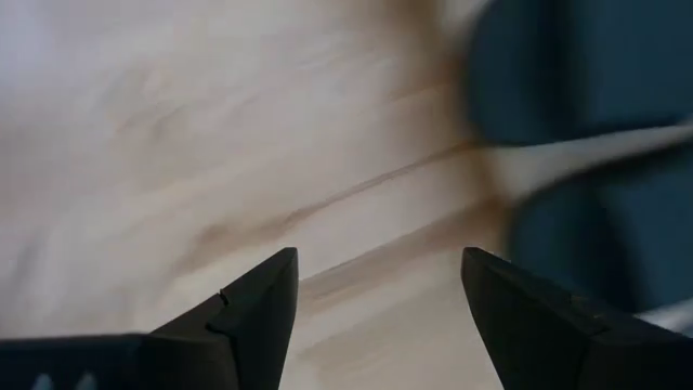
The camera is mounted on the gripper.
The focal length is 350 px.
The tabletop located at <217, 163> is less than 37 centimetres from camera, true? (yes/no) yes
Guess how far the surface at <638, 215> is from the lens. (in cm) Looks like 18.8 centimetres.
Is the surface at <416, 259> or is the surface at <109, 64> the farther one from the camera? It's the surface at <416, 259>.
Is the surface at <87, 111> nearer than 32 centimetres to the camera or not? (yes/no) yes
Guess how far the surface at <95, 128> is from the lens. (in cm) It's 20.5 centimetres away.
